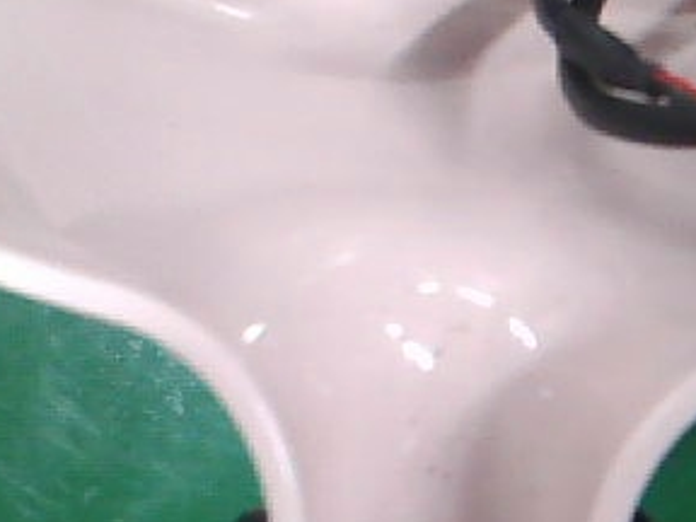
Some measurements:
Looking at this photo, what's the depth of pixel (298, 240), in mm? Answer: About 154 millimetres.
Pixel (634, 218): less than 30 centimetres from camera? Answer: Yep.
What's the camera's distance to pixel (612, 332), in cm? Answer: About 13.8 centimetres.
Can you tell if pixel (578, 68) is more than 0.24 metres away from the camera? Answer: Nope.
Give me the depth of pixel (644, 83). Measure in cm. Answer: About 13.7 centimetres.
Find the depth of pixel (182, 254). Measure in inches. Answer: About 5.0 inches.
